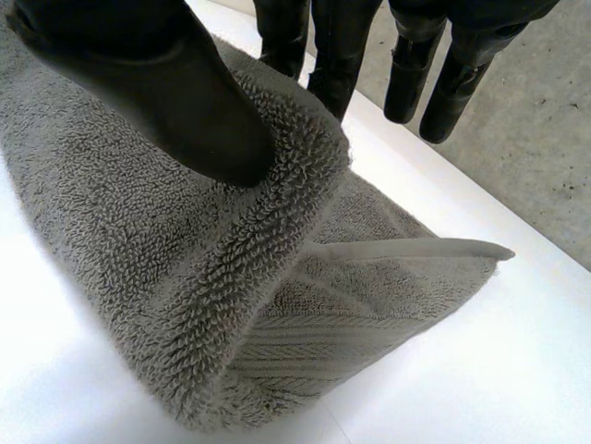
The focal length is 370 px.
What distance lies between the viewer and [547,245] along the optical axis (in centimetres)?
53.5

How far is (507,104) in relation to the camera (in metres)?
0.574

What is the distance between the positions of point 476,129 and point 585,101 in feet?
0.477

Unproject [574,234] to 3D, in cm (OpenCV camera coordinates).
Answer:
(41.8, 2.3, 53.3)

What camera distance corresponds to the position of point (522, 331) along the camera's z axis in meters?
0.323

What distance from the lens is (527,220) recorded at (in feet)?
1.876

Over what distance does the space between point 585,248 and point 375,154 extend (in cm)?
33.8

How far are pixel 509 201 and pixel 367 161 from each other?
27.1cm

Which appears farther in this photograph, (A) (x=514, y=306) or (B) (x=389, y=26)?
(B) (x=389, y=26)

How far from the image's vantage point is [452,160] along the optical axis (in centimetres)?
64.3

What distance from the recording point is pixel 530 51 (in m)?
0.545

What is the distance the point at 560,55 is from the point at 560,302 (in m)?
0.359

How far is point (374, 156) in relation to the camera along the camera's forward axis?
1.701ft

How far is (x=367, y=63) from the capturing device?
2.413 ft

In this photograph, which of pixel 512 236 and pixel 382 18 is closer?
pixel 512 236

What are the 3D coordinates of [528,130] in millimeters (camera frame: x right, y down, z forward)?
(366, -136, 559)

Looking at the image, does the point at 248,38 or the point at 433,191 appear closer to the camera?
the point at 433,191
